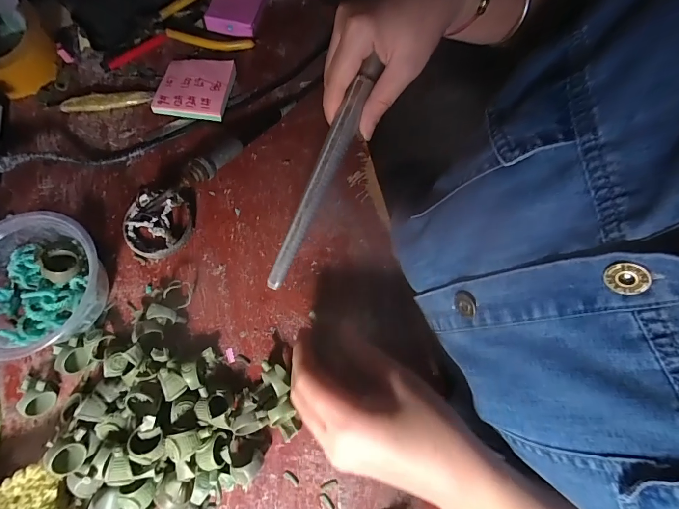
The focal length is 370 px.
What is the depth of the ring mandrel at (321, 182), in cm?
30.2
